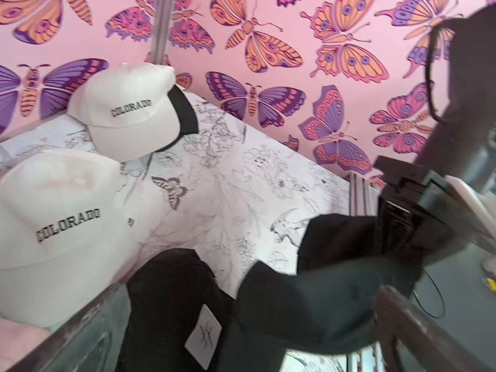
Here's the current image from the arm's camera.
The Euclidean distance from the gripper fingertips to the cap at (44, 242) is 15.4 inches.
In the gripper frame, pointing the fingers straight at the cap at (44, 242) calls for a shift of 11.3 inches to the left and 6.8 inches down.
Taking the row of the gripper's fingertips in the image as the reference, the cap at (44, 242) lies above it.
